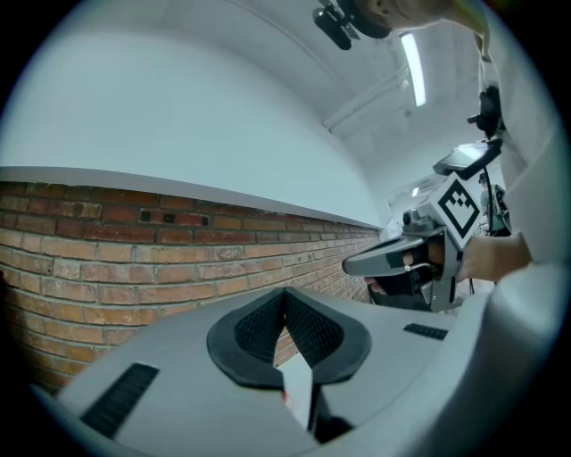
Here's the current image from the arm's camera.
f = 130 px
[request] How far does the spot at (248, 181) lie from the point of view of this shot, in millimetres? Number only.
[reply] 419
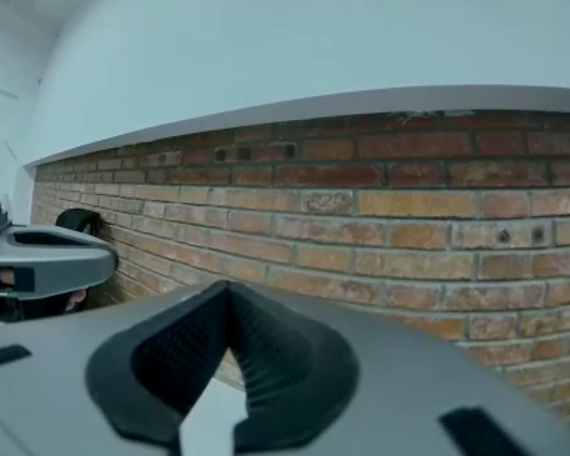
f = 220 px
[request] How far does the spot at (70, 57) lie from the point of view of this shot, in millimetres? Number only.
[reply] 748
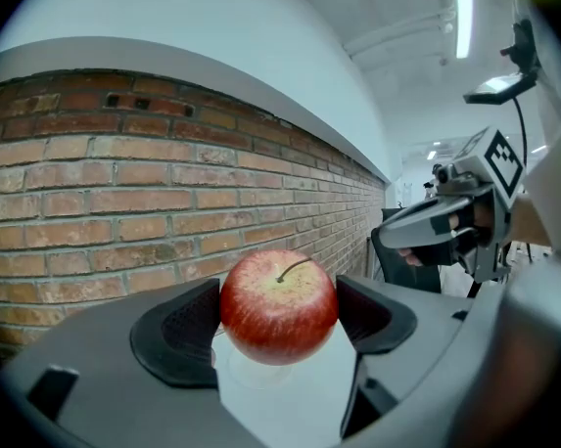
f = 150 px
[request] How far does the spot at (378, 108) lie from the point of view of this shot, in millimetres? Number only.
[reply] 1847
